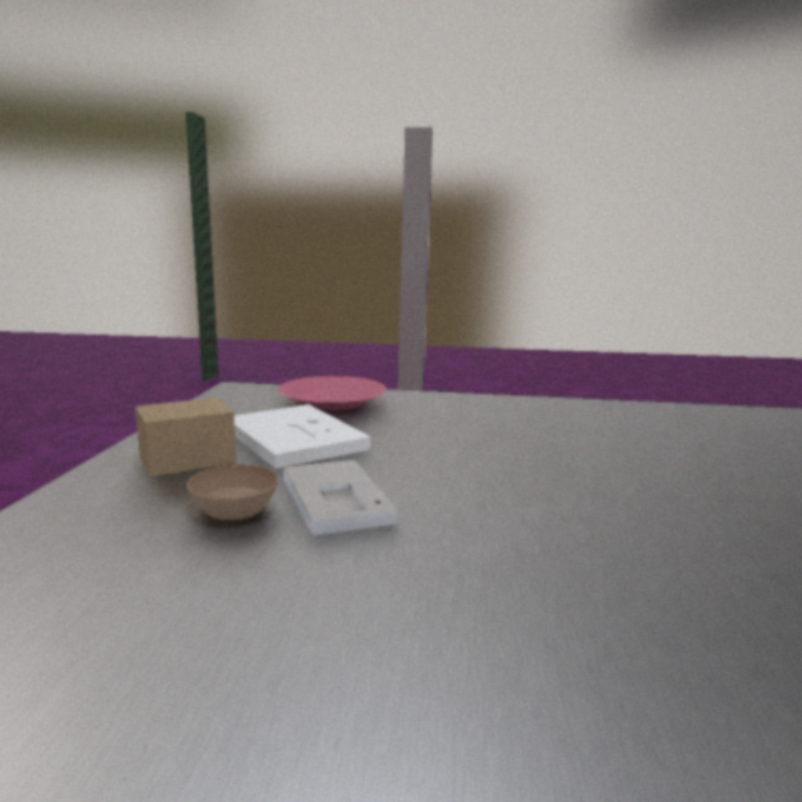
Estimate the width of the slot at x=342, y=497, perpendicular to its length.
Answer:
3.4 centimetres
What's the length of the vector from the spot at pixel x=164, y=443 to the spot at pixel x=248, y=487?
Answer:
11.4 centimetres
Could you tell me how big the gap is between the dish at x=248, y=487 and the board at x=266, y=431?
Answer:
6.4 centimetres
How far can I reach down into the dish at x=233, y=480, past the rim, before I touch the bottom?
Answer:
2.1 centimetres
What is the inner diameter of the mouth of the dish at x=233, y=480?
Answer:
8.3 centimetres
